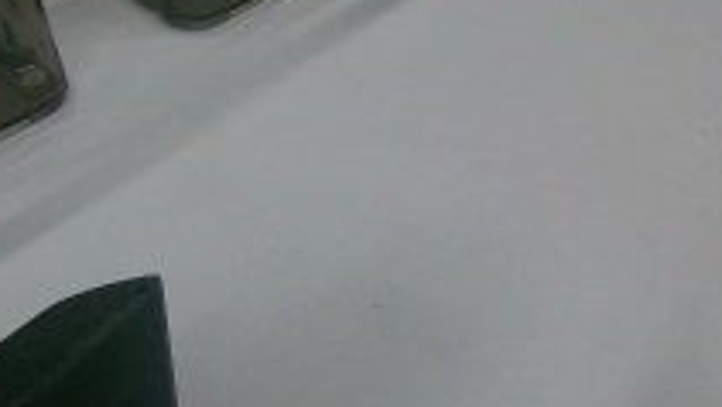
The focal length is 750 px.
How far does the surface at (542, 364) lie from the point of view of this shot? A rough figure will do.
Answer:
15 centimeters
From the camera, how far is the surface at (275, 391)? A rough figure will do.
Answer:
15 centimeters
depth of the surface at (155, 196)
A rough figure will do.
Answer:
18 centimeters
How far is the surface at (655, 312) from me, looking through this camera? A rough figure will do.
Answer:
16 centimeters
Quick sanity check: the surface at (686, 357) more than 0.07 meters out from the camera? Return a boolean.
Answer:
true
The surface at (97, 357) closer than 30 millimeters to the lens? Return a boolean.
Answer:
false
